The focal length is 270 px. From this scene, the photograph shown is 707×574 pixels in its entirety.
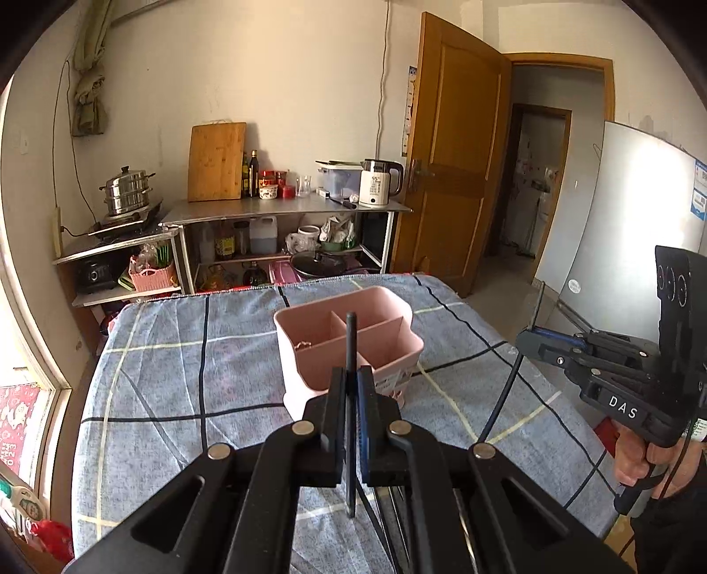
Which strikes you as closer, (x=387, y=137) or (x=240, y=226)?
(x=240, y=226)

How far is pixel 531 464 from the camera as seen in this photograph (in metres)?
0.257

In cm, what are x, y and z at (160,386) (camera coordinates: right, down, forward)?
(-27.7, 12.1, 31.5)

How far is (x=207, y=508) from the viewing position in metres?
0.044

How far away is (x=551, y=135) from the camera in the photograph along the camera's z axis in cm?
204.4

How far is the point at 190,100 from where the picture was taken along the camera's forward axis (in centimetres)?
96.1

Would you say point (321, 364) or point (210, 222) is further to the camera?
point (210, 222)

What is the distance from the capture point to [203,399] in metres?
0.315

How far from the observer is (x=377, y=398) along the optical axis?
95 millimetres

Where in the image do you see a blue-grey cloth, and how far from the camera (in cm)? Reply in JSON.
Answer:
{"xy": [176, 353], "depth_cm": 38.0}

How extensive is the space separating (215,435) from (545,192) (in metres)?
4.350

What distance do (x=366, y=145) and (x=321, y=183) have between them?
398 millimetres

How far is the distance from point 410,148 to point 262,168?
0.822 meters

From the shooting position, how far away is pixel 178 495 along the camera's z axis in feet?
0.152

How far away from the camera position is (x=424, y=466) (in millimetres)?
61

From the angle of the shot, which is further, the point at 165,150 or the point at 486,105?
the point at 486,105

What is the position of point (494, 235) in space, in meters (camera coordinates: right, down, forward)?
(1.827, -0.863, 2.997)

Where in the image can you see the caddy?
(349, 340)

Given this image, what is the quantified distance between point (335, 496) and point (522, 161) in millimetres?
3892
